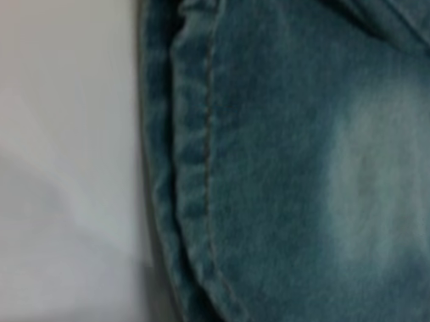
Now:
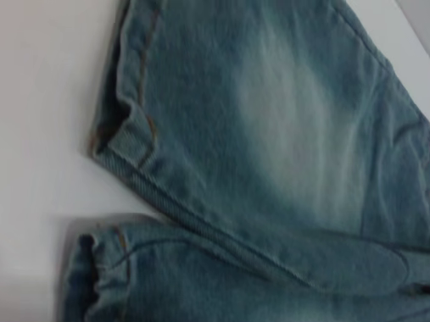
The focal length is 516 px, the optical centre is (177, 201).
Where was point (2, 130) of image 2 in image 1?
out of view
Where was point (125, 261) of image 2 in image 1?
out of view
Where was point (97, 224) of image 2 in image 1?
out of view
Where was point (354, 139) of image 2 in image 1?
out of view
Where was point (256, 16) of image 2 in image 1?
out of view
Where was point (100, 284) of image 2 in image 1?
[186, 4]
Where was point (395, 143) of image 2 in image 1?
out of view
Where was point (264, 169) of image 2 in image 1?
out of view
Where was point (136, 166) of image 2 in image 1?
out of view
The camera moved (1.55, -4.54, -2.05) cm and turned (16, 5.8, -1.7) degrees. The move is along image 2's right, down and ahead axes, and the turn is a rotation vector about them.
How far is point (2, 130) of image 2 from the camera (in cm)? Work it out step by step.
Same point in image 1: out of view, so can't triangulate
Depth by eye ~ 17.2 cm
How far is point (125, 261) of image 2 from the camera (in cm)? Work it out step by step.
Same point in image 1: out of view, so can't triangulate
Depth by eye ~ 19.9 cm
